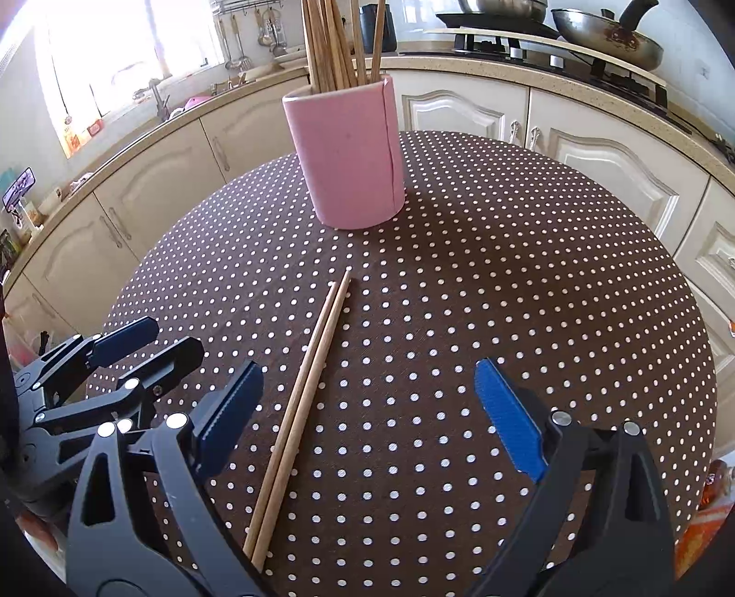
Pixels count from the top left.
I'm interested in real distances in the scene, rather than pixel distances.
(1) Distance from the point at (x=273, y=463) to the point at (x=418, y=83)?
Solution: About 30.6 in
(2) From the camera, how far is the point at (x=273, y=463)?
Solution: About 4.5 in
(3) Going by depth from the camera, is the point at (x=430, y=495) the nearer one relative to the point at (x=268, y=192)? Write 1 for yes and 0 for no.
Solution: 1
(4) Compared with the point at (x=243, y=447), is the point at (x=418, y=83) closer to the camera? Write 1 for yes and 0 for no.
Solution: 0
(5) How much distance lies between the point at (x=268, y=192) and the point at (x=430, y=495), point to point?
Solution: About 12.3 in
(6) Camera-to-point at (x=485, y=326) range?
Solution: About 6.0 in
